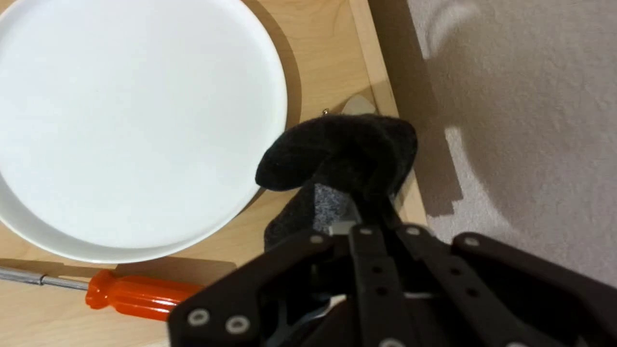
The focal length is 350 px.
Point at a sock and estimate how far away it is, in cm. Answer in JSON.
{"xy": [347, 154], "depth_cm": 15.7}
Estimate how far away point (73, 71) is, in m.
0.31
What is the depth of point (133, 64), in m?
0.31
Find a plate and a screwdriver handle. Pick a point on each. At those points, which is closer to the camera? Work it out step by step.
Plate: at (145, 121), depth ≈ 30.5 cm
Screwdriver handle: at (145, 295), depth ≈ 25.9 cm
Compare the depths: 25.9 < 30.5
Closer to the camera: screwdriver handle
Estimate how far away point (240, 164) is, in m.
0.31
